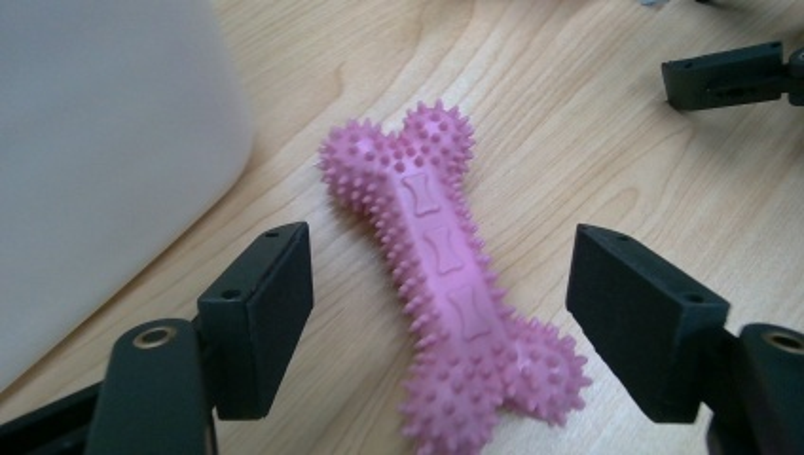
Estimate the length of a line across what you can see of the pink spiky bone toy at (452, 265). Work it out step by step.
Physical size ≈ 9.8 cm
Edges: (406, 118), (497, 407)
Size in the image = sqrt((497 - 406)^2 + (407 - 118)^2) = 303 px
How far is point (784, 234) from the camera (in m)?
0.168
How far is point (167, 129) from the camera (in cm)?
11.0
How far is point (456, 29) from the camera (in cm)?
20.2
